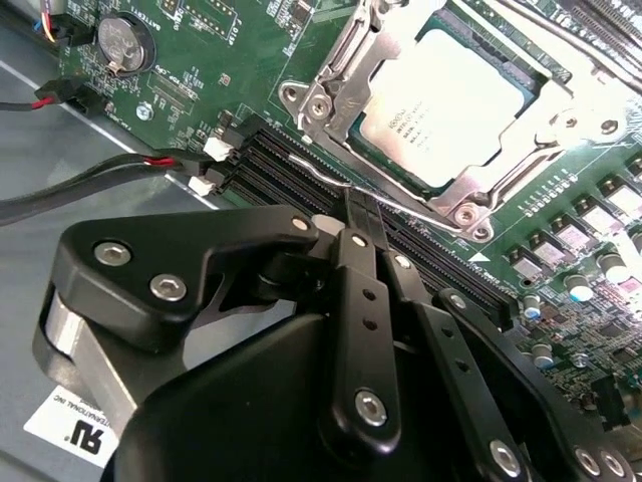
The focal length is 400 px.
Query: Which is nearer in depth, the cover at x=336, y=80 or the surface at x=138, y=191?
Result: cover at x=336, y=80
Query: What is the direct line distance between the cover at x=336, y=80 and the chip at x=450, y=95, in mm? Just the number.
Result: 39
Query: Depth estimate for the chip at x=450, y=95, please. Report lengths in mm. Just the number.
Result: 129
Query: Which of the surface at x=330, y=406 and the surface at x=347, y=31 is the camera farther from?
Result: surface at x=347, y=31
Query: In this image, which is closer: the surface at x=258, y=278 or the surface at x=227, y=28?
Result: surface at x=258, y=278
